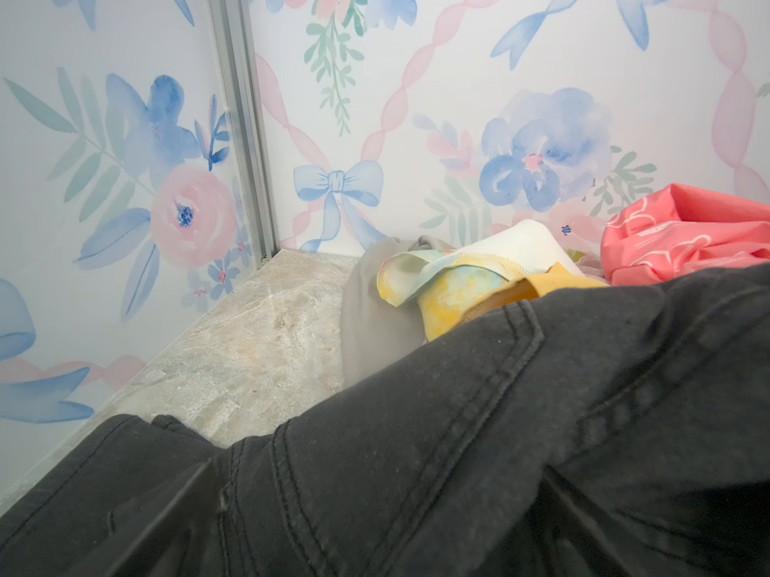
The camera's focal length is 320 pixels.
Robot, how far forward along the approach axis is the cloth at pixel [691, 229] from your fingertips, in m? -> 0.167
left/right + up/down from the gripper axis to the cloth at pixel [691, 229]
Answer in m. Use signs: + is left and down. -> [-0.237, -0.022]
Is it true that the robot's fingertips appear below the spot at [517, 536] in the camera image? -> no
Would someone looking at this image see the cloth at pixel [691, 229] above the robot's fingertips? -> yes
